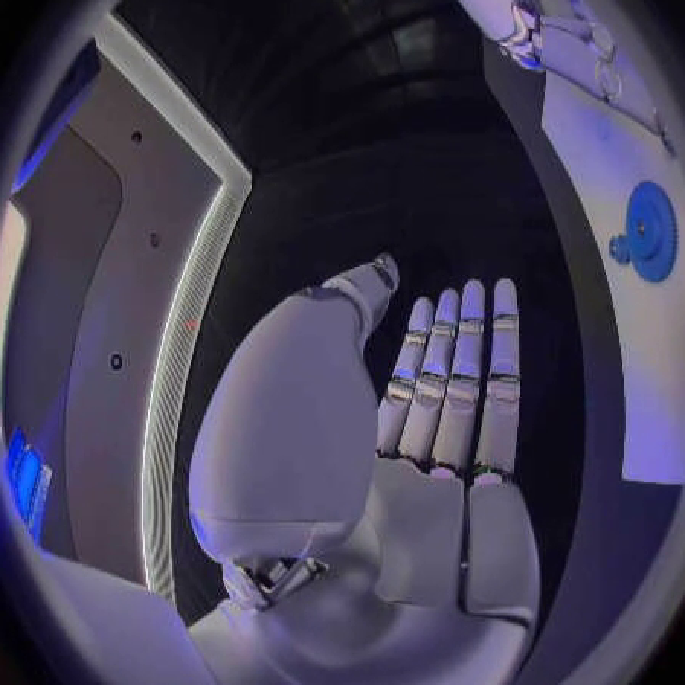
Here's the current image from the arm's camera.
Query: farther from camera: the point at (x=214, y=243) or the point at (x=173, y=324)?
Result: the point at (x=214, y=243)
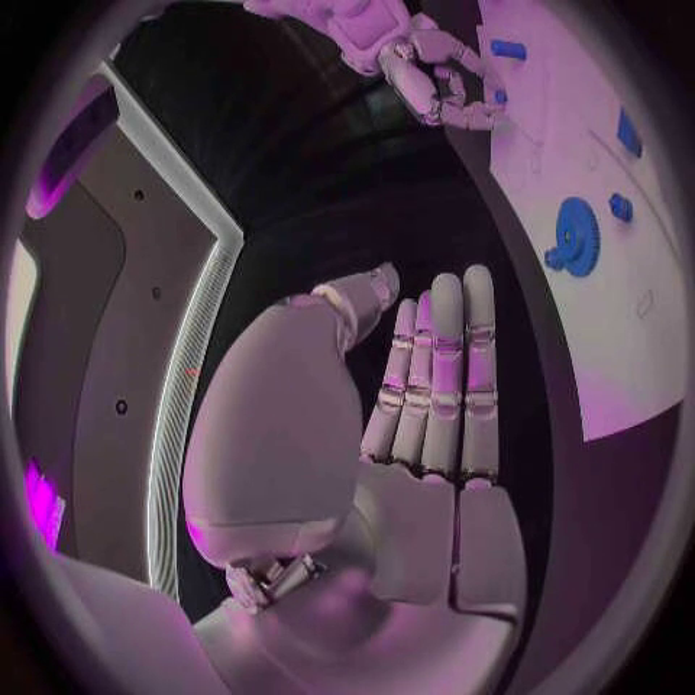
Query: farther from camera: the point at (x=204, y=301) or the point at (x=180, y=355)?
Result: the point at (x=204, y=301)
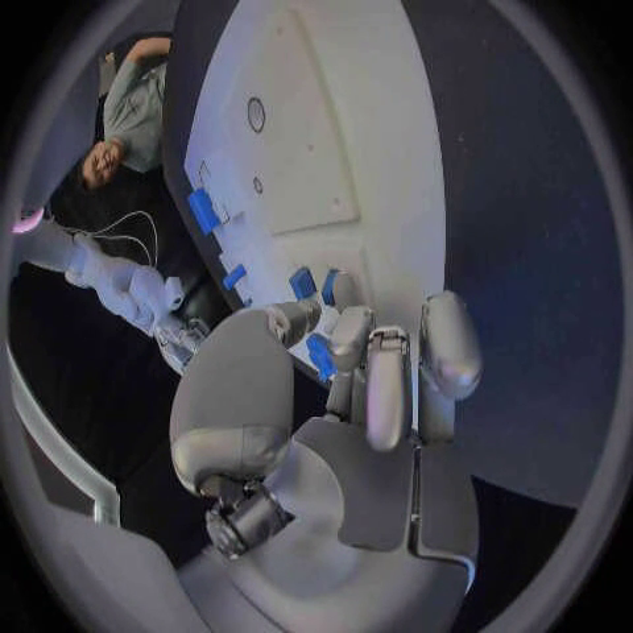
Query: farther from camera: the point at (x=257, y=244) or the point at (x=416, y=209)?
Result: the point at (x=257, y=244)
